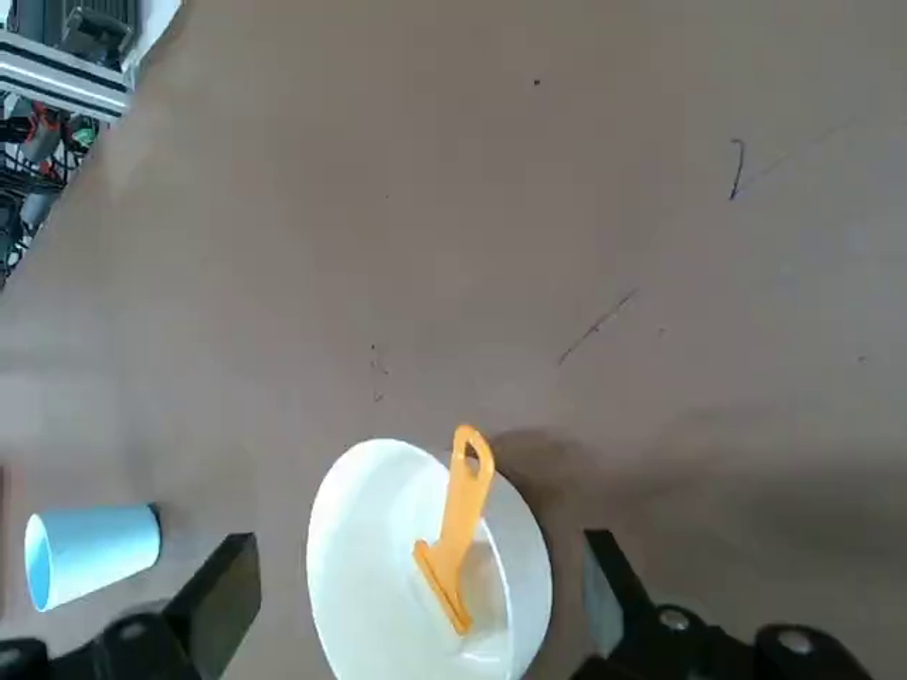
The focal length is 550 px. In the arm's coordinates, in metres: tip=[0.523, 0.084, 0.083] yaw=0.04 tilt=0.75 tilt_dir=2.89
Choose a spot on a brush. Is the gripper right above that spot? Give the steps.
Brush: pixel (457, 524)
Spot straight below the gripper: (576, 490)
Error right in the image ~ -0.024 m
Error up in the image ~ -0.009 m
Image right, in the arm's axes = (cos(yaw), sin(yaw)) = (cos(0.04), sin(0.04)) = (0.999, 0.040)
Image up, in the arm's axes = (-sin(yaw), cos(yaw)) = (-0.040, 0.999)
Move = error right * image right + error up * image up = -0.024 * (0.999, 0.040) + (-0.009) * (-0.040, 0.999) = (-0.024, -0.010) m
Goal = tip + move = (0.523, 0.084) + (-0.024, -0.010) = (0.499, 0.074) m
Distance to move = sqrt((-0.024)**2 + (-0.010)**2) = 0.026 m
Lined up (within 0.02 m)? 0.026 >= 0.02, so no
